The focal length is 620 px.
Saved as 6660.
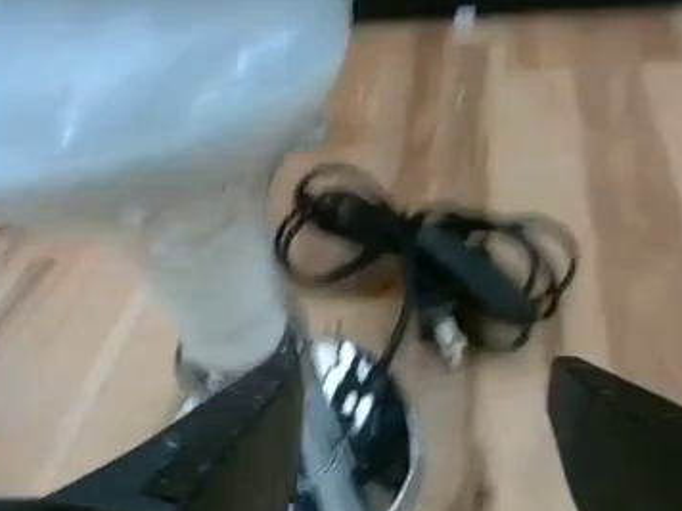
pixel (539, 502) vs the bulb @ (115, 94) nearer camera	the bulb @ (115, 94)
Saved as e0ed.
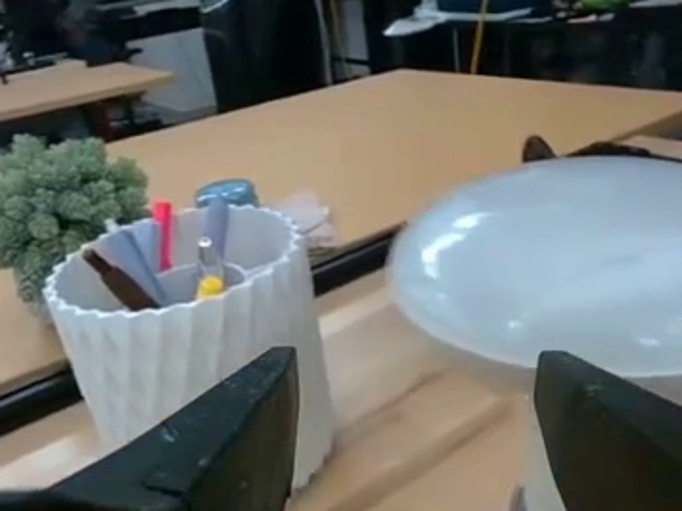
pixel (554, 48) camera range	2106 millimetres
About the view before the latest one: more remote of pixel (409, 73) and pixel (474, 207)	pixel (409, 73)
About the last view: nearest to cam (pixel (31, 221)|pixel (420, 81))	pixel (31, 221)
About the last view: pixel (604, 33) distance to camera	1988 millimetres
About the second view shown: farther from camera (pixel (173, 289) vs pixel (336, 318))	pixel (336, 318)
